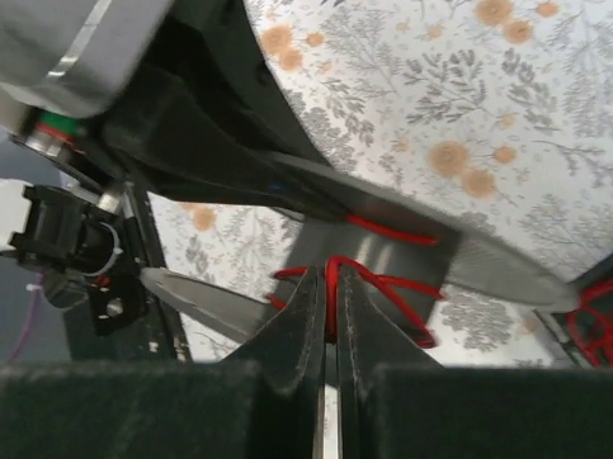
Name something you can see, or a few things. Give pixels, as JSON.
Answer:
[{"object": "red cable", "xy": [369, 278]}]

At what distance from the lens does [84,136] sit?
12.2cm

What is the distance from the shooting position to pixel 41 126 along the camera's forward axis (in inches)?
4.64

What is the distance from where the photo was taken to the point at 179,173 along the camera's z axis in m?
0.149

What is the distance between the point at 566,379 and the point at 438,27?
0.583 m

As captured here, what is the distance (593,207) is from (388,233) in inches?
12.72

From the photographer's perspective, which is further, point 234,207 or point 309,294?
point 234,207

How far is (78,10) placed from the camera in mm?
69

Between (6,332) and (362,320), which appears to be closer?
(362,320)

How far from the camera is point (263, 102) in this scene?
0.169 m

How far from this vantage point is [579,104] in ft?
1.529

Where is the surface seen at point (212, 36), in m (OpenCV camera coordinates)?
(-0.025, -0.052, 0.134)

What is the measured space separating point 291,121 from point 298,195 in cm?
2.9

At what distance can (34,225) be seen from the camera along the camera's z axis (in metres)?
0.494

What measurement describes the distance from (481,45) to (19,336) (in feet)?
2.134

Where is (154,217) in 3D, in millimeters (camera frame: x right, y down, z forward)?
(-184, -15, 619)

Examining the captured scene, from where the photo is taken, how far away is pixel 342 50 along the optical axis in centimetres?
58.6
